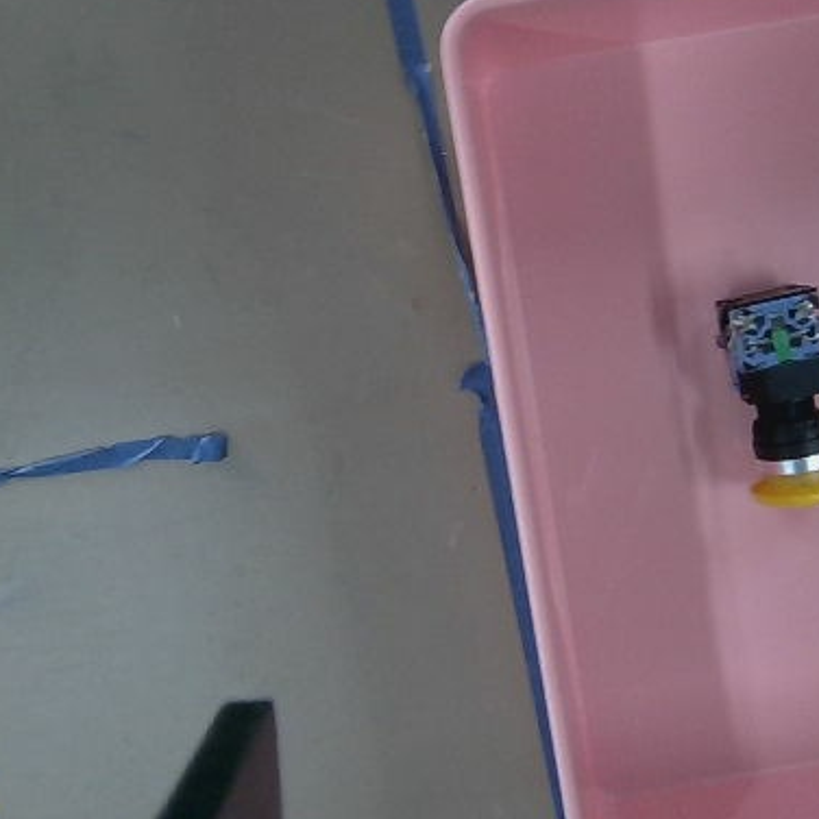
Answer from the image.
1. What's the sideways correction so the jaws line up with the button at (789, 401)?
8.9 centimetres to the right
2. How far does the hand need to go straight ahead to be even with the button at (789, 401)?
Approximately 20.7 centimetres
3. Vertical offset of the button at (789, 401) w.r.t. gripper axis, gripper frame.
1.9 centimetres up
